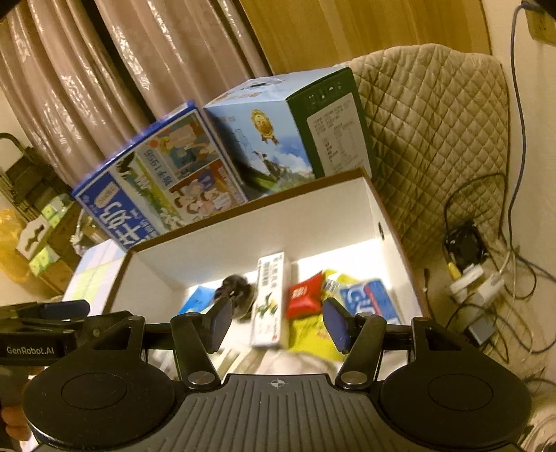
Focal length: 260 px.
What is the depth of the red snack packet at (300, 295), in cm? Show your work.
Physical size ~ 3.5 cm
Edge pixels: (289, 295), (320, 297)
Size in pixels = sqrt((320 - 289)**2 + (297 - 295)**2) = 31 px
Depth = focal length * physical size / size in pixels = 260 * 3.5 / 31 = 29.4 cm
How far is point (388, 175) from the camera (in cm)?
47.0
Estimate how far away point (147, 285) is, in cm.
36.3
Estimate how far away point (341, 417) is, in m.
0.044
